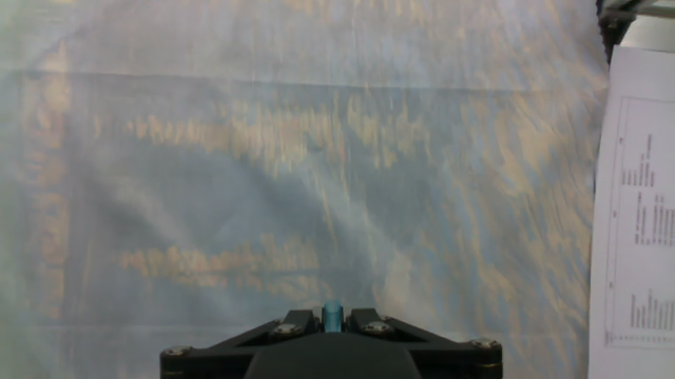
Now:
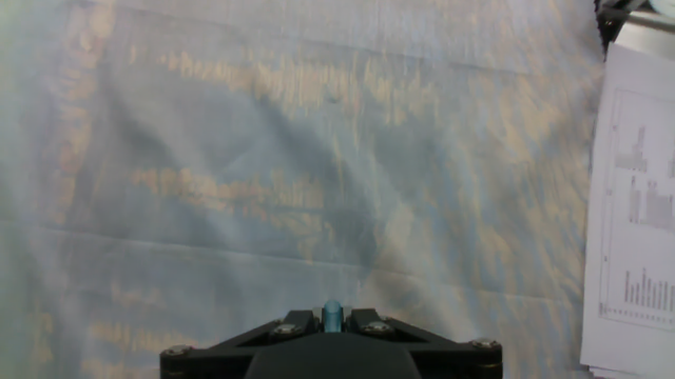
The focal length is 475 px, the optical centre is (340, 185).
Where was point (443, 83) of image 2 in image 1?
[433, 115]
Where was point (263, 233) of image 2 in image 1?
[260, 300]
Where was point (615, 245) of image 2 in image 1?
[621, 269]
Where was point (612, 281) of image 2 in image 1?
[618, 306]
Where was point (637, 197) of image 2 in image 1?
[644, 215]
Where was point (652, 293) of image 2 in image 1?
[658, 312]
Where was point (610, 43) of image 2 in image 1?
[614, 47]
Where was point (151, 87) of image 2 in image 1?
[122, 161]
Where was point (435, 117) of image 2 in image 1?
[426, 154]
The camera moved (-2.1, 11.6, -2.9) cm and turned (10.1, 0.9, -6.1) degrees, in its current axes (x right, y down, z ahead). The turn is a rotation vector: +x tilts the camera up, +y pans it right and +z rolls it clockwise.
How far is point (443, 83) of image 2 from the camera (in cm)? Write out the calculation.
Same point in image 1: (433, 115)
Lens distortion: small
With the camera's turn undone = (433, 115) rotated by (-10.1, -0.9, 6.1) degrees = (427, 209)
Shift in y = 209 − 83 = 126 px
Pixels from centre = 209 − 185 = 24 px
Depth = (focal length × move down − pixels from centre × move ahead) ÷ shift = (475 × 11.6 − 24 × (-2.9)) ÷ 126 = (5510 − (-69.6)) ÷ 126 = 5579.6 ÷ 126 = 44.3 cm
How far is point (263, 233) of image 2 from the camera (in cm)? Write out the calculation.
Same point in image 1: (260, 300)
Lens distortion: small
With the camera's turn undone = (260, 300) rotated by (-10.1, -0.9, 6.1) degrees = (230, 384)
Shift in y = 384 − 233 = 151 px
Pixels from centre = 384 − 185 = 199 px
Depth = (focal length × move down − pixels from centre × move ahead) ÷ shift = (475 × 11.6 − 199 × (-2.9)) ÷ 151 = (5510 − (-577.1)) ÷ 151 = 6087.1 ÷ 151 = 40.3 cm
